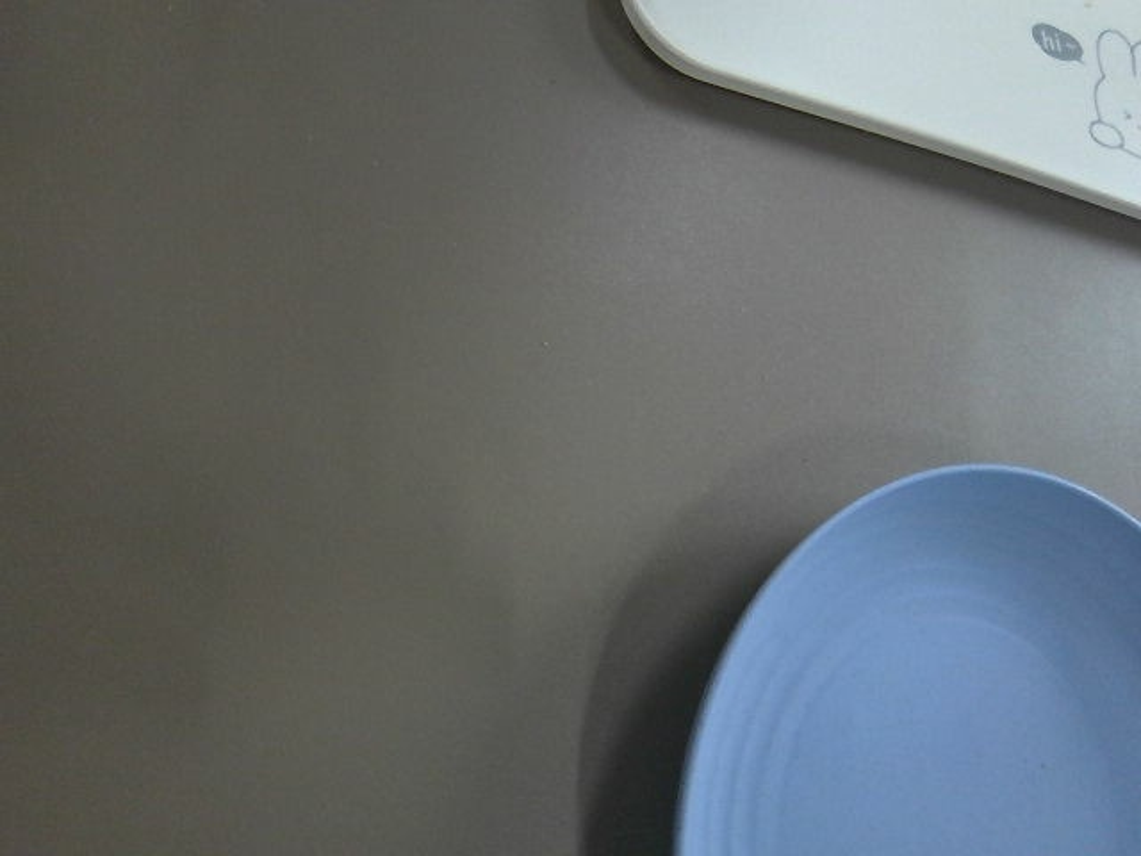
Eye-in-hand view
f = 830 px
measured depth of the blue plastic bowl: 269 mm
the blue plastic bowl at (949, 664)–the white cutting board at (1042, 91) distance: 231 mm
